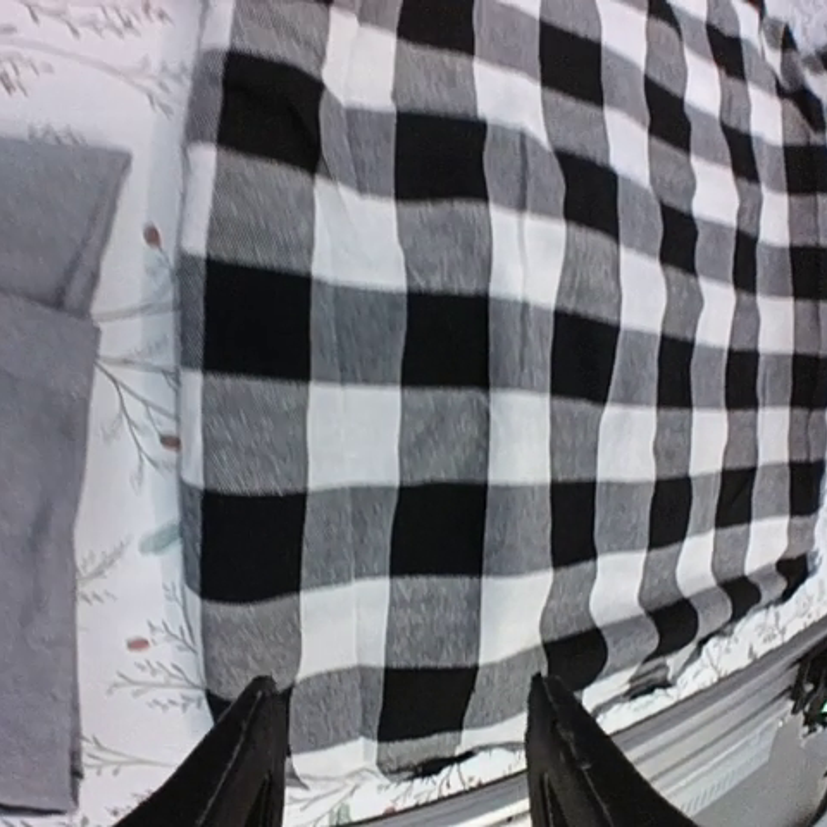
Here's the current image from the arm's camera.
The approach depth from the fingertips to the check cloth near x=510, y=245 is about 0.181 meters.
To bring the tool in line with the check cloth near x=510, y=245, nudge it right.
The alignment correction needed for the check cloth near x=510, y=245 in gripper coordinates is 0.043 meters to the right and 0.046 meters up.
